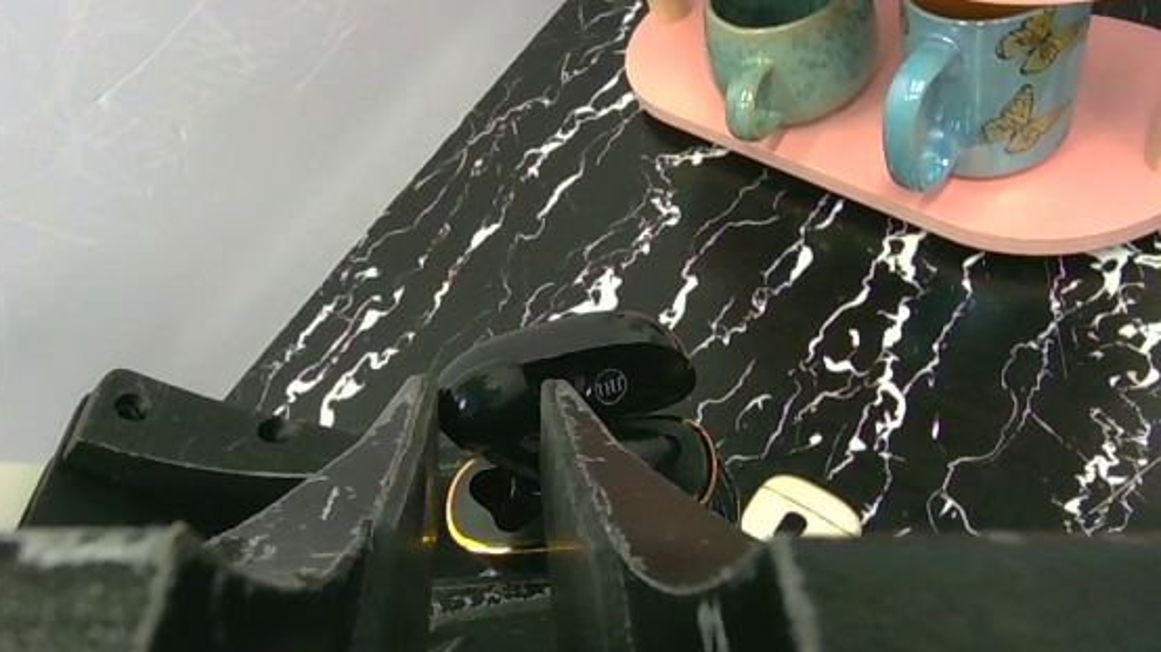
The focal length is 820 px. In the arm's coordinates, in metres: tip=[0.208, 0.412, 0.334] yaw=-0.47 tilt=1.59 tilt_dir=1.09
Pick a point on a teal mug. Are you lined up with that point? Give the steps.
Teal mug: pixel (791, 32)
Going straight down, the gripper lands at: (491, 403)
Gap right in the image ≈ 0.101 m
Gap up in the image ≈ 0.342 m
Image right, in the arm's axes = (cos(yaw), sin(yaw)) = (cos(-0.47), sin(-0.47)) = (0.892, -0.453)
Image up, in the arm's axes = (-sin(yaw), cos(yaw)) = (0.453, 0.892)
Move = gap right × image right + gap up × image up = 0.101 × (0.892, -0.453) + 0.342 × (0.453, 0.892) = (0.245, 0.259) m
Goal = tip + move = (0.208, 0.412) + (0.245, 0.259) = (0.453, 0.671) m
Length of the move = √(0.245² + 0.259²) = 0.357 m
Lined up (within 0.02 m)? 0.357 ≥ 0.02, so no
